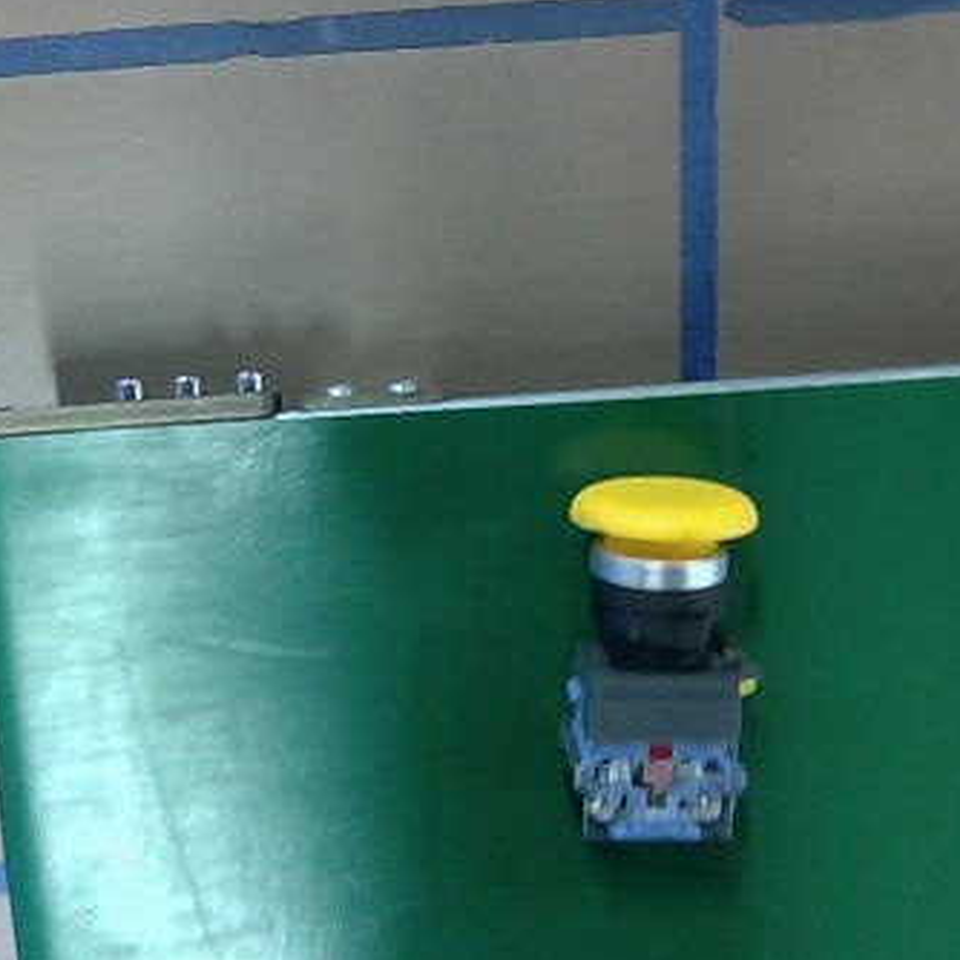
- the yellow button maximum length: 41 mm
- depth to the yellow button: 297 mm
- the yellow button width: 19 mm
